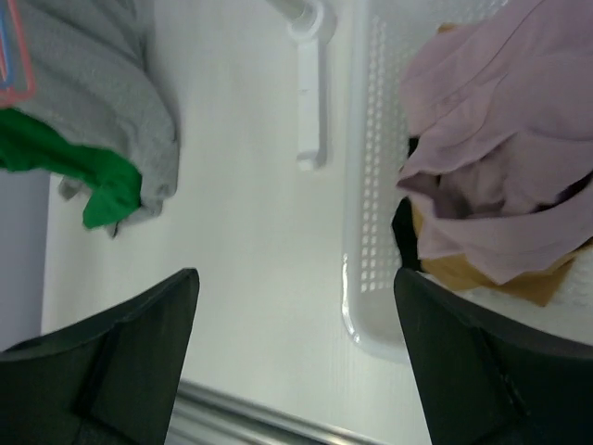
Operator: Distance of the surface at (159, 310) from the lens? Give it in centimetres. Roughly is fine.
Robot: 11 centimetres
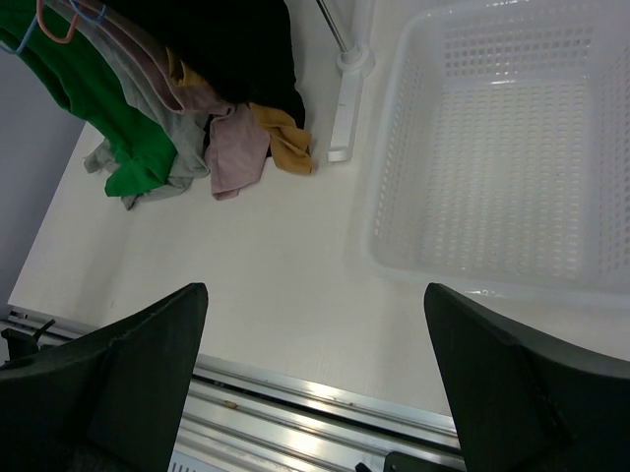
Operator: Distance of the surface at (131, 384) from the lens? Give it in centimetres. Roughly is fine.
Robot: 9 centimetres
